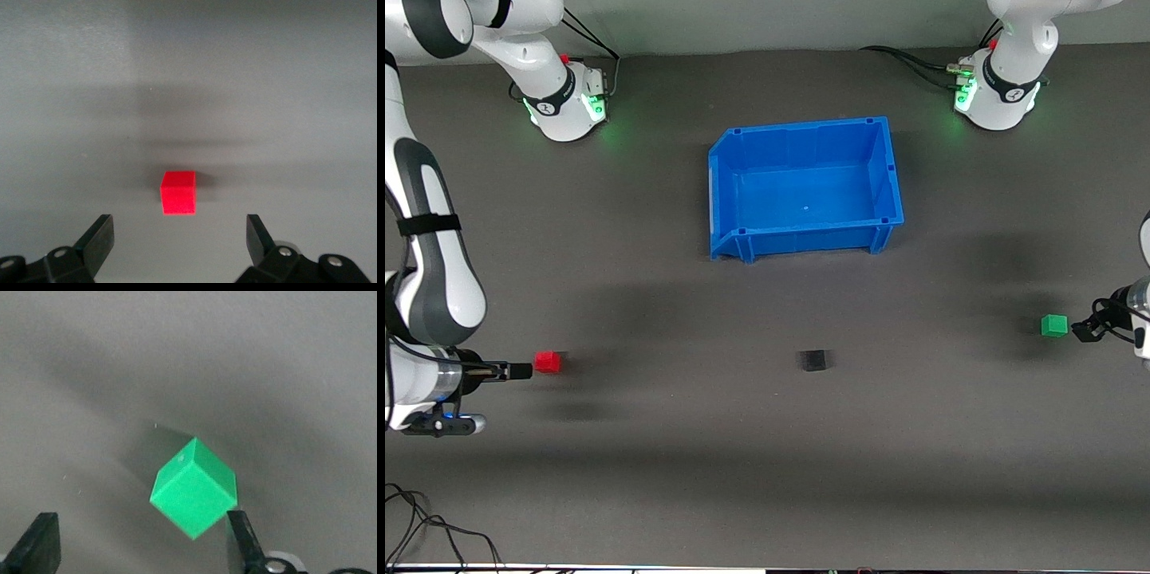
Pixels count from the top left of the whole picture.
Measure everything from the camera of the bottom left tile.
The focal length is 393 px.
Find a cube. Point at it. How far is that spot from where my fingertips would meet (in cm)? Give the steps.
Where the fingertips would meet: pixel (143, 545), depth ~ 16.4 cm
Cube: pixel (192, 487), depth ~ 21.4 cm
Forward = object depth - fingertip depth = 21.4 - 16.4 = 5.0 cm
Right of the fingertips ~ 2.4 cm
Down from the fingertips ~ -1.3 cm
Distance = sqrt(forward**2 + right**2 + down**2) = sqrt(5.0**2 + 2.4**2 + (-1.3)**2) = 5.7 cm
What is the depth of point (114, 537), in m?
0.269
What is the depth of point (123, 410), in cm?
24.3
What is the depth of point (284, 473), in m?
0.239
